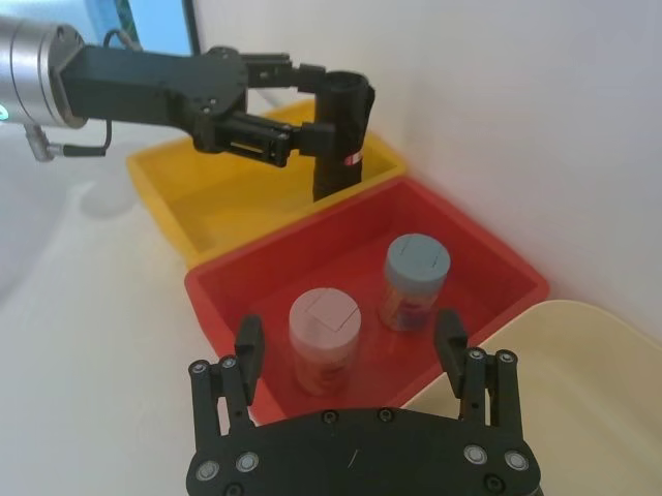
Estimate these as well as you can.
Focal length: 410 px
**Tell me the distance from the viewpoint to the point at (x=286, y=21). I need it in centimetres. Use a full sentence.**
In this image, the depth of the point at (x=286, y=21) is roughly 53.1 cm.

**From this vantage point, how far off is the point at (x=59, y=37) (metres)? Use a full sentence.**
Relative to the camera, the point at (x=59, y=37) sits at a depth of 0.212 m.

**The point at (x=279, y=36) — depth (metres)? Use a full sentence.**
Relative to the camera, the point at (x=279, y=36) sits at a depth of 0.558 m.

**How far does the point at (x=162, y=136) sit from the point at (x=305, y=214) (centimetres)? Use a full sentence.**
From the point at (x=305, y=214) to the point at (x=162, y=136) it is 30.1 cm.

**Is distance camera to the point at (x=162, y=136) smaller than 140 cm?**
Yes

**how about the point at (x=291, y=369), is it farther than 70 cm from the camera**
No

